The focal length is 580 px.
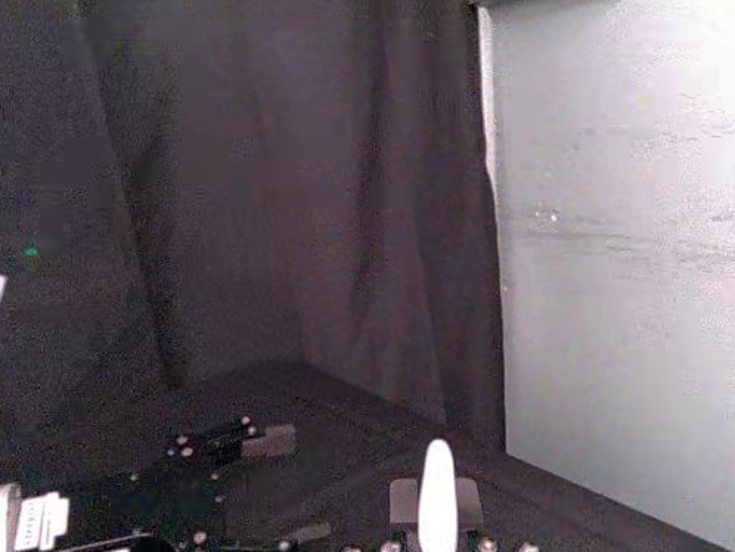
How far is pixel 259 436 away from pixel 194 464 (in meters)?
0.04

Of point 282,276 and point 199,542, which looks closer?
point 199,542

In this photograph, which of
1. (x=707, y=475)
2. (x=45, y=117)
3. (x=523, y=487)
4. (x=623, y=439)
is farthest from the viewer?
(x=623, y=439)

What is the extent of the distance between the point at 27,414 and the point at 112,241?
0.743 feet

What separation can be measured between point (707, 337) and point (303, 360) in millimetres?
541

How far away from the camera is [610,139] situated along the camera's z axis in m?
0.71

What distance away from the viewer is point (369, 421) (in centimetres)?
63.5

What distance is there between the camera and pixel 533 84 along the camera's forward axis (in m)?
0.78

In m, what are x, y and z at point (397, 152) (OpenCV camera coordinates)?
(0.044, -0.175, 0.824)

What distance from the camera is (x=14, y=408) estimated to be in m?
0.69

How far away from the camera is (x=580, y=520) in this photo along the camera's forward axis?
1.422 feet

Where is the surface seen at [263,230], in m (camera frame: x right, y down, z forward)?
(-0.140, -0.061, 0.798)

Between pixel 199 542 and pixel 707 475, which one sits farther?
pixel 707 475

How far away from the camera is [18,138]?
63.0cm

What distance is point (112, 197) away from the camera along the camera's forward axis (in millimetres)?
690

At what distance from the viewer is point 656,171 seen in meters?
0.68

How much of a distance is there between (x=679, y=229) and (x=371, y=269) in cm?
41.4

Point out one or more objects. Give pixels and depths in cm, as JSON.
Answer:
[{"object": "handle", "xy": [436, 508], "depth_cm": 13.9}]
